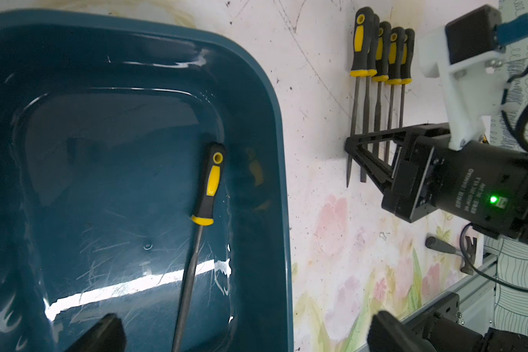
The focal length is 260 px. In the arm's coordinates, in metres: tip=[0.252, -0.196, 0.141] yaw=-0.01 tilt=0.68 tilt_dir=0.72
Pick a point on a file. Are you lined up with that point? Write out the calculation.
File: pixel (197, 244)
Where the gripper would land if it went straight down: (165, 245)
Gap right in the image: about 0.024 m
Gap up in the image: about -0.001 m
Image right, in the arm's axes = (cos(yaw), sin(yaw)) = (cos(-0.01), sin(-0.01)) = (1.000, -0.010)
Image up, in the arm's axes = (-sin(yaw), cos(yaw)) = (0.010, 1.000)
Move = gap right * image right + gap up * image up = 0.024 * (1.000, -0.010) + (-0.001) * (0.010, 1.000) = (0.024, -0.001) m
Target = tip + move = (0.252, -0.196) + (0.024, -0.001) = (0.276, -0.197) m
Length of the move = sqrt(0.024^2 + (-0.001)^2) = 0.024 m
Lined up (within 0.02 m)? 0.024 >= 0.02, so no
